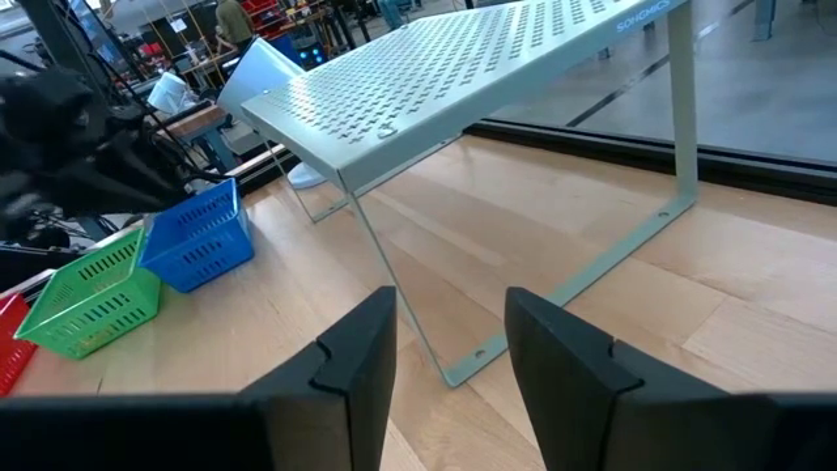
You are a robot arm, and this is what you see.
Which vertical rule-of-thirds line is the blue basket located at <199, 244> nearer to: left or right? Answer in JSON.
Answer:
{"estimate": "left"}
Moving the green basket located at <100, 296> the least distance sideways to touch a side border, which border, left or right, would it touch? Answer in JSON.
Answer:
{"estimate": "left"}
